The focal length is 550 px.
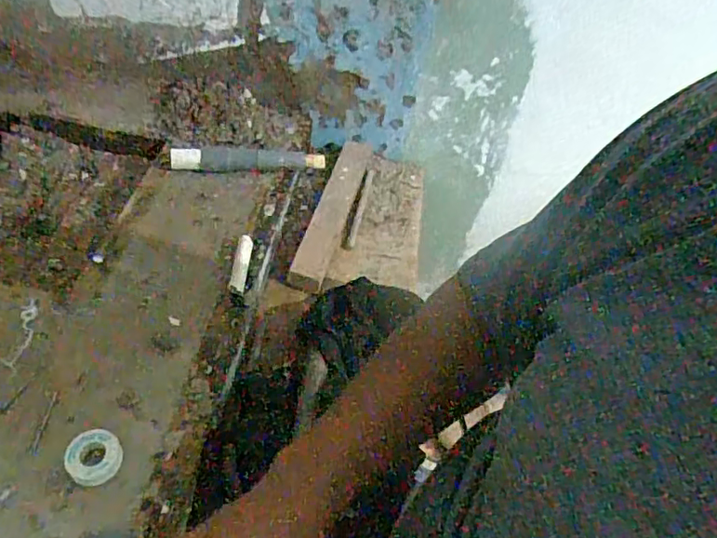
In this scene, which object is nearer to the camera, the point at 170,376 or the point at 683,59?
the point at 170,376

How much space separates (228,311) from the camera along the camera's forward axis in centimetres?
68.3

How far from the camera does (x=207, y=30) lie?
94.2 cm

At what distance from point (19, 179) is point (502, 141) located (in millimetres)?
874

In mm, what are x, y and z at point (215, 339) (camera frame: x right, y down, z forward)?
(-174, 85, 656)

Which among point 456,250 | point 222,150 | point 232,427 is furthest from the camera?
point 456,250

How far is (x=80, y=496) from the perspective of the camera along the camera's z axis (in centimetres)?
51.7

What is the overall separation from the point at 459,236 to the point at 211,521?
0.830 meters

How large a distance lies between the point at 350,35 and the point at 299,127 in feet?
0.605

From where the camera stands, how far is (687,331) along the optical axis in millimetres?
339

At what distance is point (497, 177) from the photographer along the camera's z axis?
112.4 centimetres

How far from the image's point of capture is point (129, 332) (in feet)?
2.182

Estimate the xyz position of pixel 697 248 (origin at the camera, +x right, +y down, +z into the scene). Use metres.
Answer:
(0.187, -0.011, 0.322)

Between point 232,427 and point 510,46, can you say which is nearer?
point 232,427

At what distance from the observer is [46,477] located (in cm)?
52.2

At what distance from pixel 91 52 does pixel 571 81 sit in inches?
35.24

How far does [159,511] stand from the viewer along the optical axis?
1.716ft

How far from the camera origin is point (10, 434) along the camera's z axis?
1.798ft

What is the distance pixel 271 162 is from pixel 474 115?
0.399 meters

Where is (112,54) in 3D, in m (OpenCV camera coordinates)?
(-0.472, -0.411, 1.022)

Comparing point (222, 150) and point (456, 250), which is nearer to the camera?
point (222, 150)

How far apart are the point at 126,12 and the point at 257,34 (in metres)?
0.240

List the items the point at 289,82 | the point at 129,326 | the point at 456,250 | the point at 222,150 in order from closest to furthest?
the point at 129,326, the point at 222,150, the point at 289,82, the point at 456,250
